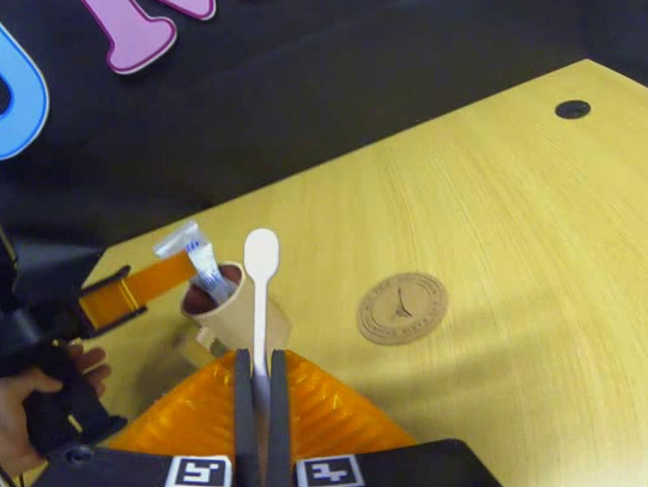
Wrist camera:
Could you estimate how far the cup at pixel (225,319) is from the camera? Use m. 0.334 meters
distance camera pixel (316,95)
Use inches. 20.5 inches
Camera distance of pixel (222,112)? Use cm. 51.9 centimeters
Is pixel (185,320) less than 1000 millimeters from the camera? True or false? true
